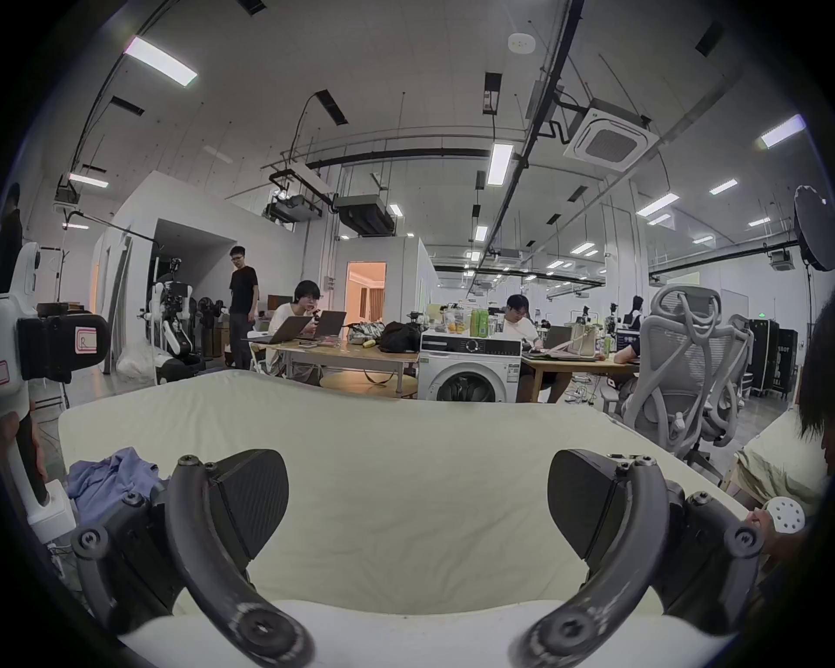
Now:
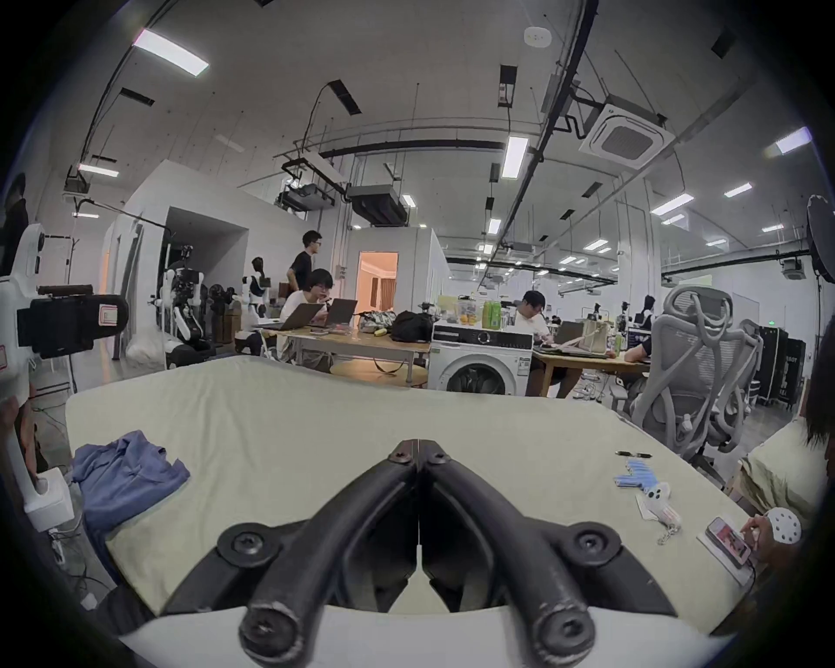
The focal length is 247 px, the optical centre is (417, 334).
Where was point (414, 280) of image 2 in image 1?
[403, 289]
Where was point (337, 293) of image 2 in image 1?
[326, 304]
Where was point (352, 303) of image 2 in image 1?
[341, 314]
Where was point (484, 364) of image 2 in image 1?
[473, 372]
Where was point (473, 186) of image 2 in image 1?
[459, 194]
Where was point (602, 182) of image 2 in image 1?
[588, 185]
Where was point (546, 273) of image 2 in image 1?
[533, 278]
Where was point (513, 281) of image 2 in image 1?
[501, 287]
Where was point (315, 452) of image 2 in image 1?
[307, 467]
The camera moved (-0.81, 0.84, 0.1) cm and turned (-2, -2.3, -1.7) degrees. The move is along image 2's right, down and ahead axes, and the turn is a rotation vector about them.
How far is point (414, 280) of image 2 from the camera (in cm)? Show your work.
Match in image 1: (403, 289)
Lens distortion: small
Without the rotation = (403, 289) rotated by (2, 2.3, 1.7) degrees = (414, 280)
Parallax in x = 414 - 414 = 0 px, too small to triangulate
Depth by eye ≈ 637.7 cm
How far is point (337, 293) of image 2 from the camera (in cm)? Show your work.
Match in image 1: (326, 304)
Lens distortion: small
Without the rotation = (326, 304) rotated by (2, 2.3, 1.7) degrees = (338, 293)
Parallax in x = 338 - 337 = 1 px, too small to triangulate
Depth by eye ≈ 630.8 cm
